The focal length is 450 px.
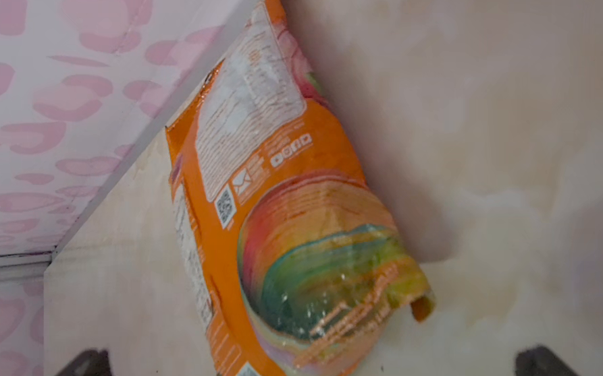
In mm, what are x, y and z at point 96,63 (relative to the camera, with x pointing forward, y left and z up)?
(312, 144, 83)

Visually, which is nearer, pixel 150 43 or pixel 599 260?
pixel 599 260

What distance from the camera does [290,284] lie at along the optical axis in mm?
147

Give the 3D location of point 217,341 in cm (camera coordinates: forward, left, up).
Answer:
(18.6, 3.2, -5.4)

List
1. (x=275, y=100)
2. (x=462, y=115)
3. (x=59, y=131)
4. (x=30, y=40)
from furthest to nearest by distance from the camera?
(x=59, y=131) > (x=30, y=40) > (x=275, y=100) > (x=462, y=115)

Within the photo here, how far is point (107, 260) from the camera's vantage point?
45.2cm

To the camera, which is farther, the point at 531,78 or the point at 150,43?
the point at 150,43

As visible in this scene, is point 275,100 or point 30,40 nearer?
point 275,100

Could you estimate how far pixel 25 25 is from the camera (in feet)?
0.866

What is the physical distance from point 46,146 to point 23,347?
48.9 centimetres

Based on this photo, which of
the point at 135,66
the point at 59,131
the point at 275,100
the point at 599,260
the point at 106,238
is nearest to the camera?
the point at 599,260

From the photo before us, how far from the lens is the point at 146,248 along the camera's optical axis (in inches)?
14.29

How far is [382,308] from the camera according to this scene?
0.430 ft

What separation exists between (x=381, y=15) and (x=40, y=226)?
2.043 feet

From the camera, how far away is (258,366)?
0.554 feet

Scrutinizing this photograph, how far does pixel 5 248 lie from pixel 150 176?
49.9 cm

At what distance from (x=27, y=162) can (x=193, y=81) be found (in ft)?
0.784

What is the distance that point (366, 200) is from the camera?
0.472ft

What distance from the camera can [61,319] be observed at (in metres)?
0.614

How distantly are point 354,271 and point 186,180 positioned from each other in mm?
99

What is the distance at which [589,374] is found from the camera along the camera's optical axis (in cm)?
11.0

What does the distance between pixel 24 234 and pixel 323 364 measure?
0.643 m

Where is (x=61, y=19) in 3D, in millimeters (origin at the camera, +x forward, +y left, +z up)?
(264, 144, 96)
